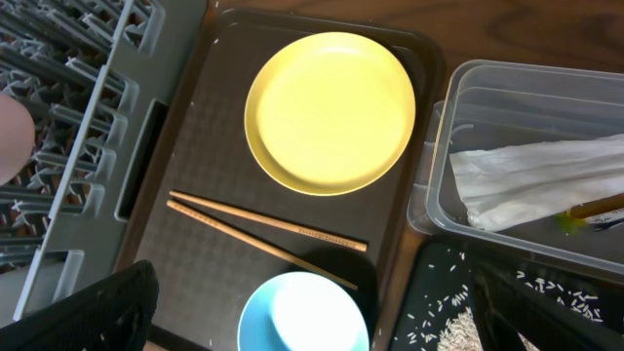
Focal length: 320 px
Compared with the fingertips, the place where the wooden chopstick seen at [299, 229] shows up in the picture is higher.
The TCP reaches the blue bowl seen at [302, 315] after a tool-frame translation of 0.8 cm left, 19.3 cm down and 16.0 cm forward.
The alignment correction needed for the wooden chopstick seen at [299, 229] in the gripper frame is 1.2 cm left and 12.7 cm down.
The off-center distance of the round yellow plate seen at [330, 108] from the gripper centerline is 2.2 cm right.
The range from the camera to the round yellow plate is 36.1 cm.
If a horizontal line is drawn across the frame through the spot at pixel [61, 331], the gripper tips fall above it.
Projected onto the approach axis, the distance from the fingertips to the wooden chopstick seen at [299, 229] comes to 21.7 cm.
